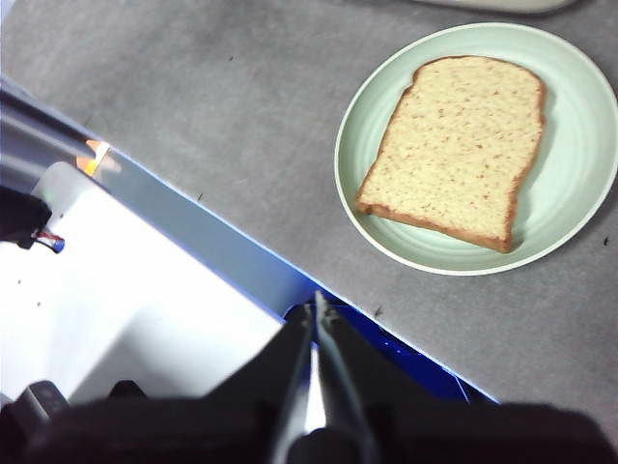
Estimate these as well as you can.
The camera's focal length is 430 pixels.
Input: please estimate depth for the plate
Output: roughly 29.5 cm
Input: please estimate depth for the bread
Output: roughly 32.1 cm
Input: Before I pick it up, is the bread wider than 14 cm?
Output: nope
